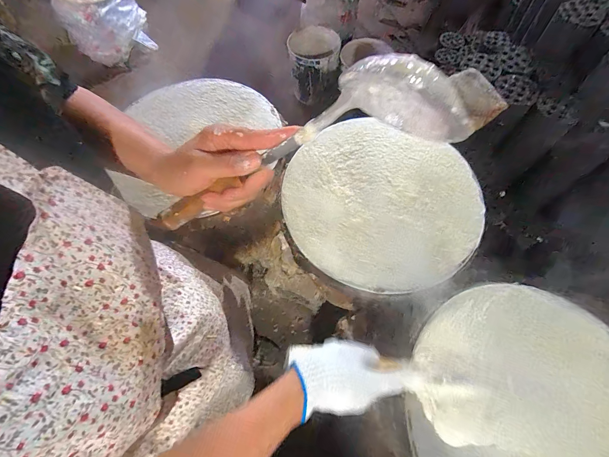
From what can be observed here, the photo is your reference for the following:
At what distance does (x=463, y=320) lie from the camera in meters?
0.49

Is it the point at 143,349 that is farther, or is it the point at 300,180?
the point at 300,180

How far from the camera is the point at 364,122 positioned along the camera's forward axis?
2.200 feet

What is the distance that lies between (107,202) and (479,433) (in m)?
0.54

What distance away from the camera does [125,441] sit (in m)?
0.25

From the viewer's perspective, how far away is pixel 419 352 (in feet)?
1.53

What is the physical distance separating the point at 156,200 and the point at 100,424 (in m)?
0.47

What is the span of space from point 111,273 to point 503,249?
3.317 ft

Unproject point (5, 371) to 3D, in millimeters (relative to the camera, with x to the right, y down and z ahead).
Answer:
(-166, 79, 176)

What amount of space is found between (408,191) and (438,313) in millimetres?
232

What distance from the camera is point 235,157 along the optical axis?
0.28 meters

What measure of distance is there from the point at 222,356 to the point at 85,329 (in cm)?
31.0

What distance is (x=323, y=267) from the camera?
53.7 cm

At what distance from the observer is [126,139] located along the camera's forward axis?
1.114 feet

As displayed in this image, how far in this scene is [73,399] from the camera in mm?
203

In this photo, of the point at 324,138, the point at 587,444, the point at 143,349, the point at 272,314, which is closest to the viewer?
the point at 143,349

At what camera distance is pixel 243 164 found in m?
0.28

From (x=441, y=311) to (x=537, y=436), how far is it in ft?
0.64

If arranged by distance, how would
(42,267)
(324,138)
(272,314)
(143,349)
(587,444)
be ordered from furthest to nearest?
(272,314), (324,138), (587,444), (143,349), (42,267)

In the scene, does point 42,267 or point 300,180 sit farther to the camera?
point 300,180

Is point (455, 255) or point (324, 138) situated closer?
point (455, 255)

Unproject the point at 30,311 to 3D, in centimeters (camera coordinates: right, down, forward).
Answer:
(-17.9, 5.4, 20.4)

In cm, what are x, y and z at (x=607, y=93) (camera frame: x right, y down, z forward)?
(67.1, -30.0, 62.3)
